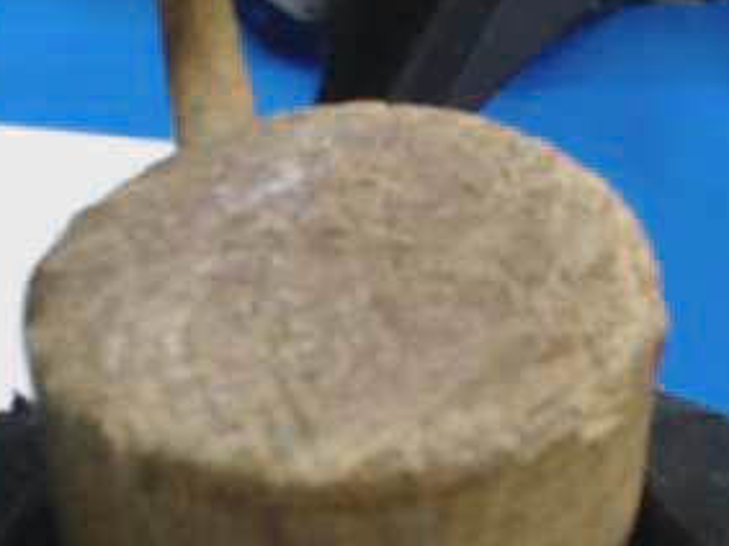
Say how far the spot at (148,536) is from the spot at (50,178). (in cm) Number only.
47.5
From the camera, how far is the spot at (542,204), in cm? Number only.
10.8
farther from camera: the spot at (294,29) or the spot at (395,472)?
spot at (294,29)
